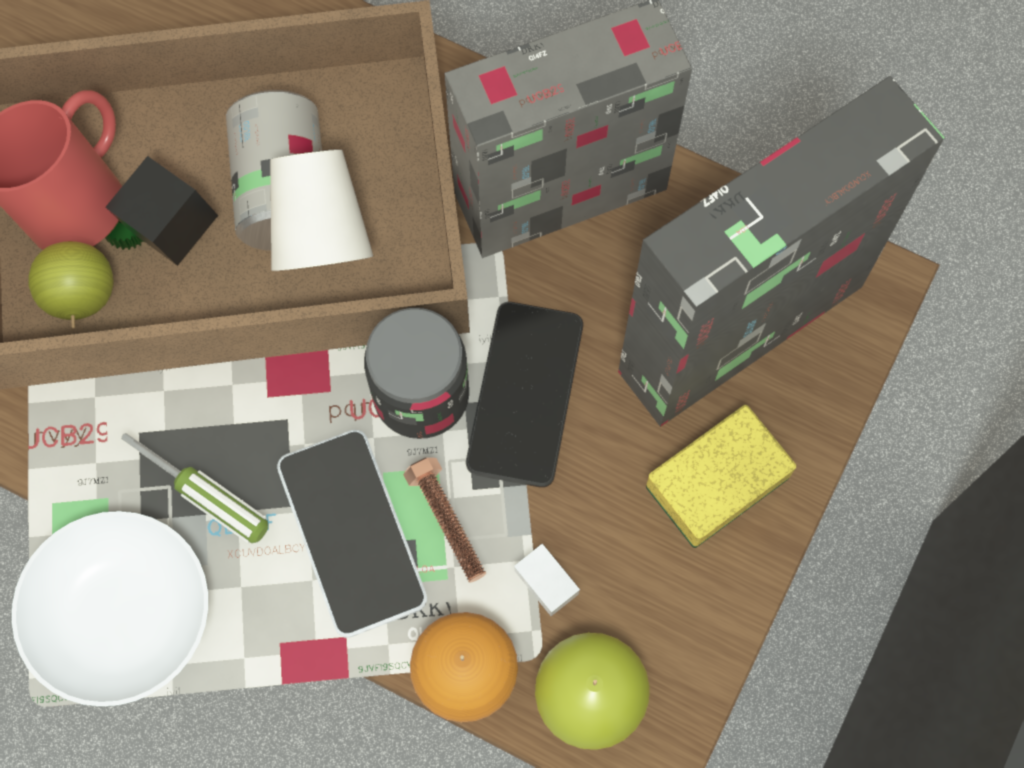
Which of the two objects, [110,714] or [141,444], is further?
[110,714]

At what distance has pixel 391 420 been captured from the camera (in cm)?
124.6

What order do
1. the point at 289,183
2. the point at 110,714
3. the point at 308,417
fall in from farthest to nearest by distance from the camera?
the point at 110,714, the point at 308,417, the point at 289,183

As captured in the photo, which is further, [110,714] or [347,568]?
[110,714]

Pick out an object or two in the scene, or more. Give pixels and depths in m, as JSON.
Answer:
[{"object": "phone", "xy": [351, 533], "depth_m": 1.248}, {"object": "jar", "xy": [417, 373], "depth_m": 1.189}]

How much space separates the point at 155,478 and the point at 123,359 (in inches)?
3.76

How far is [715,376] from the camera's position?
4.102ft

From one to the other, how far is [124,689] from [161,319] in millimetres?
296

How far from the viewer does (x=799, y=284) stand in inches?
45.77

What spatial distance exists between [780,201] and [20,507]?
1.177 meters

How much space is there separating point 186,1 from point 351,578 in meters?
0.528

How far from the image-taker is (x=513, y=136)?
114.1cm

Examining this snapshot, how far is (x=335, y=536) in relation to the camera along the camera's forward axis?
124.7cm

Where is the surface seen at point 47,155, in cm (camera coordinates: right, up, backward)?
(-37.5, 18.4, -131.6)

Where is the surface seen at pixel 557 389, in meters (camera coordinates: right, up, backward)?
(0.036, -0.004, -1.283)

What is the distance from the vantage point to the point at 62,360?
1249mm

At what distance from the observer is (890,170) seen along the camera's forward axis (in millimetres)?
1057

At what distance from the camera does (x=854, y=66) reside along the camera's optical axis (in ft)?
6.883
